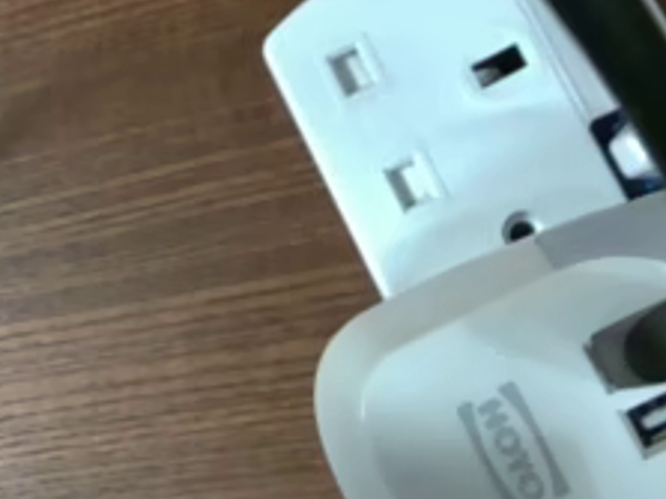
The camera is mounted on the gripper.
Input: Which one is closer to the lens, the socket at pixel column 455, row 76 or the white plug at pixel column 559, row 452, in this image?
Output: the white plug
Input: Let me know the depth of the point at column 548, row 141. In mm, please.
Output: 164 millimetres
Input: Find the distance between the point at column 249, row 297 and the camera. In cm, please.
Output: 19.6 centimetres
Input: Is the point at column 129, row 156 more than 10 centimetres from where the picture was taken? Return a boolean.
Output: true
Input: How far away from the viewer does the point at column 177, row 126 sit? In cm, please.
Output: 20.0 centimetres
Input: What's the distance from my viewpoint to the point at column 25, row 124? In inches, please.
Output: 8.1 inches
